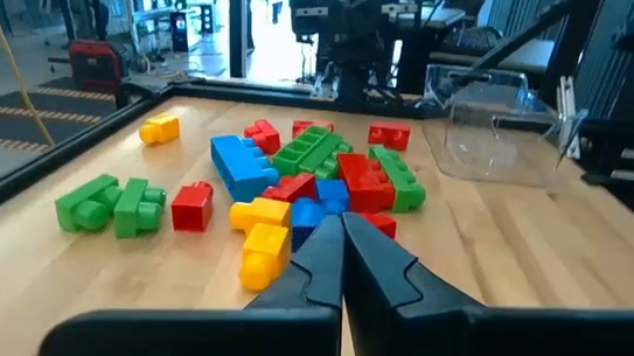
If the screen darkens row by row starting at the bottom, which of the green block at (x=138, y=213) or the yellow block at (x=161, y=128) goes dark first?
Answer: the green block
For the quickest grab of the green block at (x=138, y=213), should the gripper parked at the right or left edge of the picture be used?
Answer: left
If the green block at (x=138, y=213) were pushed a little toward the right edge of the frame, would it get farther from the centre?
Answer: no
